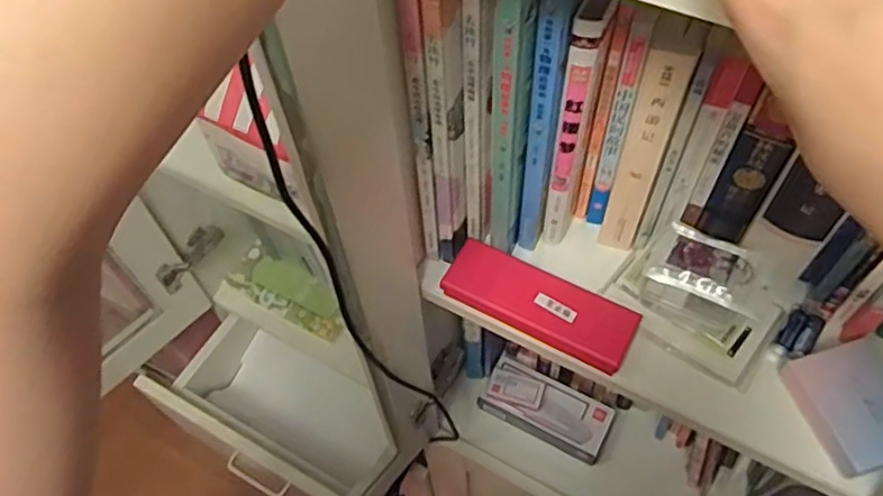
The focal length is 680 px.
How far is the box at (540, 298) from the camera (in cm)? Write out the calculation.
Edge pixels: (453, 260), (628, 346)
True size ≈ 16.2 cm
Apparent size = √((628 − 453)² + (346 − 260)²) = 195 px
Distance = focal length × true size ÷ apparent size = 680 × 16.2 ÷ 195 = 56.5 cm
